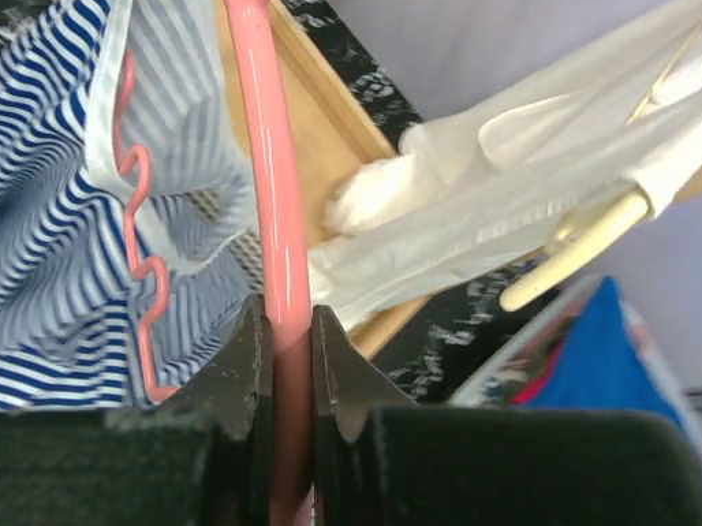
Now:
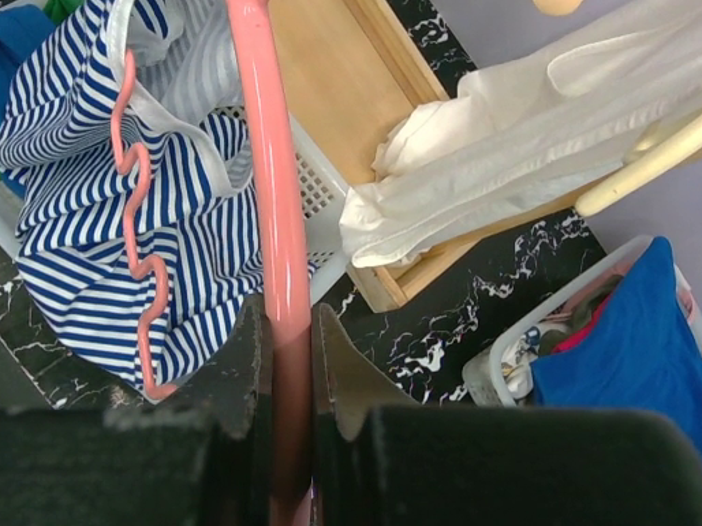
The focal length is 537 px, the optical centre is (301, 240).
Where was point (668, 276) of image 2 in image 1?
[618, 314]
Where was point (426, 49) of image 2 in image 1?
[369, 104]
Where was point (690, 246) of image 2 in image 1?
[636, 280]
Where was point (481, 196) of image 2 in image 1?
[420, 272]
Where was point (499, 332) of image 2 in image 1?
[461, 380]
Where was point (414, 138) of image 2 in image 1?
[362, 197]
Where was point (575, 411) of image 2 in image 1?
on the gripper
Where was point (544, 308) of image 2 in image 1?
[500, 356]
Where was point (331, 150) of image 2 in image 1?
hidden
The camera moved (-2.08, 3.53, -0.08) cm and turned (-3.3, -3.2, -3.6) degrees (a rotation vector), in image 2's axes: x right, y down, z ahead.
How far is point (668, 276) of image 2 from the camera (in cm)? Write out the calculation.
In image 1: (618, 314)
Lens distortion: small
Without the rotation = (618, 314) rotated by (3.3, 3.2, 3.6) degrees = (653, 306)
Disparity in y = 306 - 276 = 30 px
Pixels from centre = 306 - 240 = 66 px
Depth = (focal length * move down - pixels from centre * move ahead) / disparity = (537 * 3.53 - 66 * (-0.08)) / 30 = (1895.61 - (-5.28)) / 30 = 1900.89 / 30 = 63.4 cm
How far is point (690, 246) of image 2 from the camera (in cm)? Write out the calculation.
In image 1: (636, 280)
Lens distortion: small
Without the rotation = (636, 280) rotated by (3.3, 3.2, 3.6) degrees = (675, 273)
Disparity in y = 273 - 246 = 27 px
Pixels from centre = 273 - 240 = 33 px
Depth = (focal length * move down - pixels from centre * move ahead) / disparity = (537 * 3.53 - 33 * (-0.08)) / 27 = (1895.61 - (-2.64)) / 27 = 1898.25 / 27 = 70.3 cm
